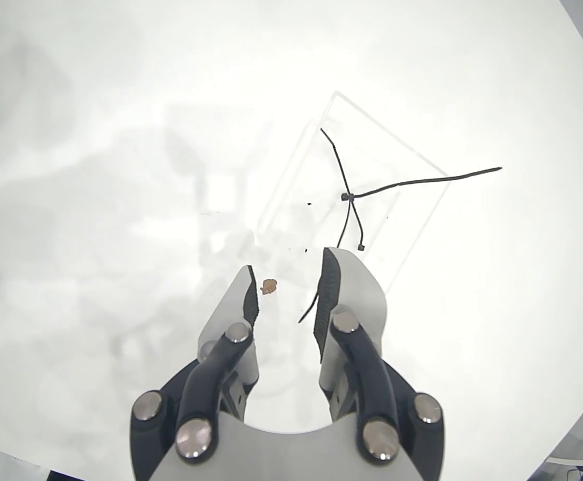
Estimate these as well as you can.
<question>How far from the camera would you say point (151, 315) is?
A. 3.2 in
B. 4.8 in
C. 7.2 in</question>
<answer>C.</answer>
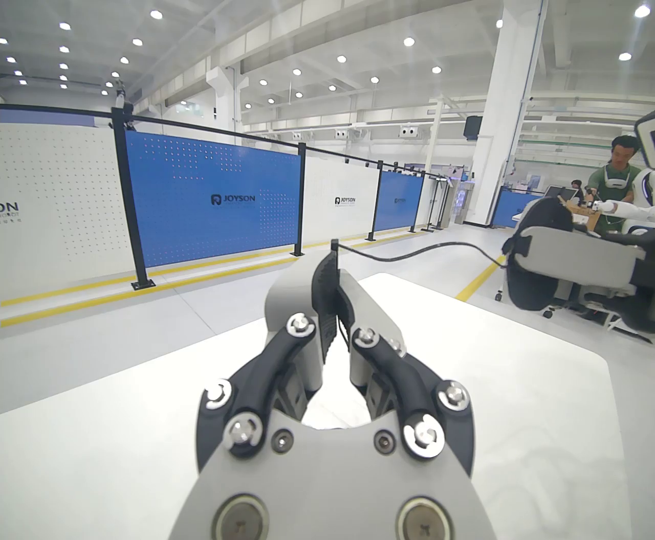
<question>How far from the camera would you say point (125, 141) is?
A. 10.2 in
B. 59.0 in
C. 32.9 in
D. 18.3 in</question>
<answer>B.</answer>
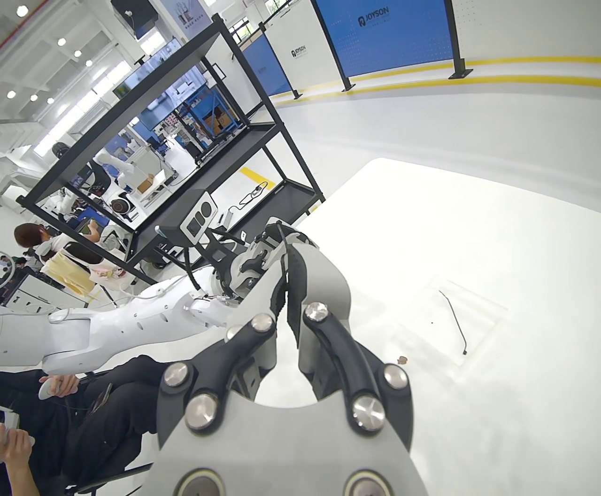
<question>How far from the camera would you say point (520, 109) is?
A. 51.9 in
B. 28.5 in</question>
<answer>A.</answer>
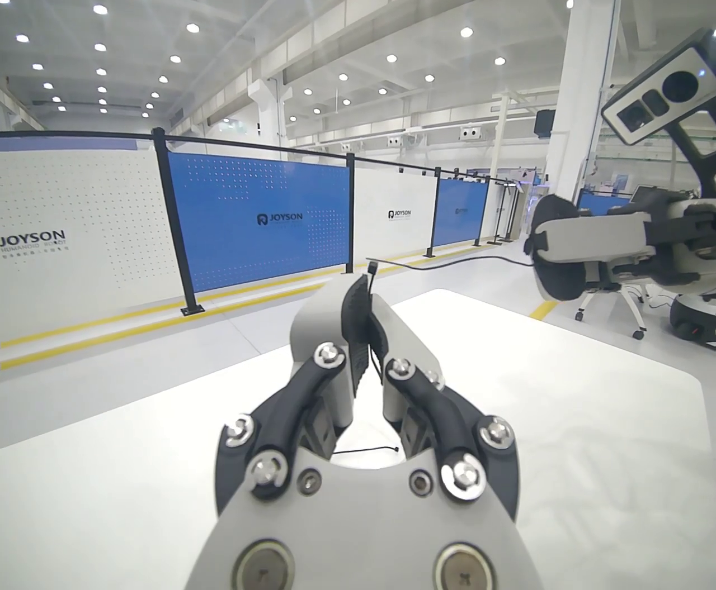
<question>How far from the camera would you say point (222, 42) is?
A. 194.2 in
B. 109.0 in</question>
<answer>A.</answer>
